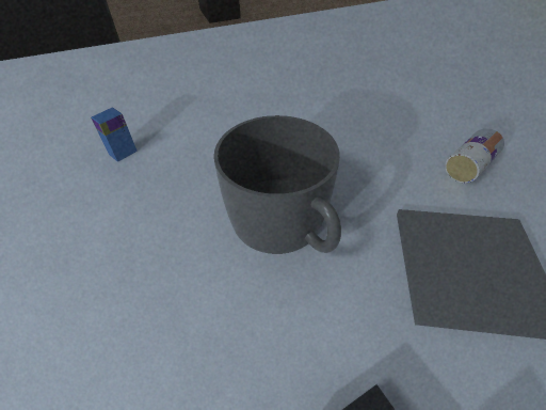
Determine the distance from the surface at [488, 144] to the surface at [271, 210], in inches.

9.8

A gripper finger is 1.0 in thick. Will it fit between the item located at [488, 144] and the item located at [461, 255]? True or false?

true

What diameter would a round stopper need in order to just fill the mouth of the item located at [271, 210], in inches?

3.6

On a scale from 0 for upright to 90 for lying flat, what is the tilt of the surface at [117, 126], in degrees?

0

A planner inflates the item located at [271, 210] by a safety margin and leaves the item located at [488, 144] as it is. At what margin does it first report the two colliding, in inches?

5.5

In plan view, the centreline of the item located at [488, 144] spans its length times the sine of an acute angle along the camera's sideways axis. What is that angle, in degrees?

47

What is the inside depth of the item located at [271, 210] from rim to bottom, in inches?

2.8

